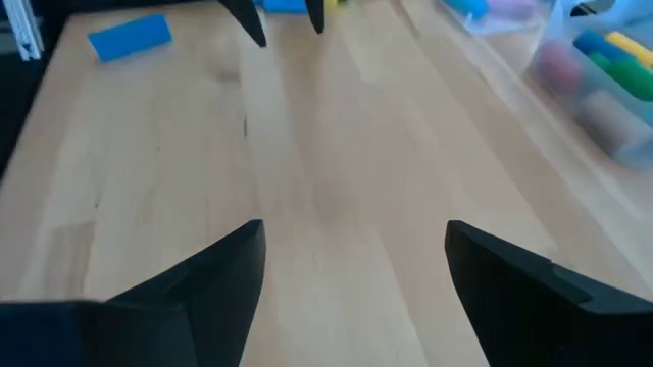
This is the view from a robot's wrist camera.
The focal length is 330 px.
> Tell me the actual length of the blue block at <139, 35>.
9.0 cm
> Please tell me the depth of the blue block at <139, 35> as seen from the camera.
41.9 cm
